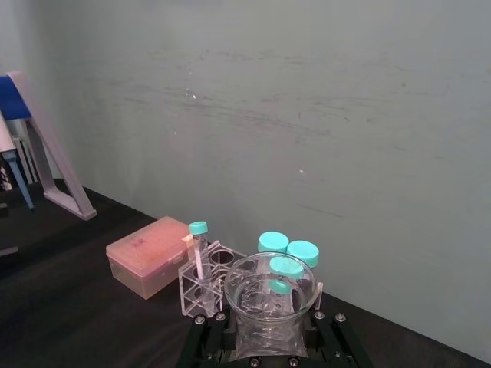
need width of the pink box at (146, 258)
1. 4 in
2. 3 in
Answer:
1
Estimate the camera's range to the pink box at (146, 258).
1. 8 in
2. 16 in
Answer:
2
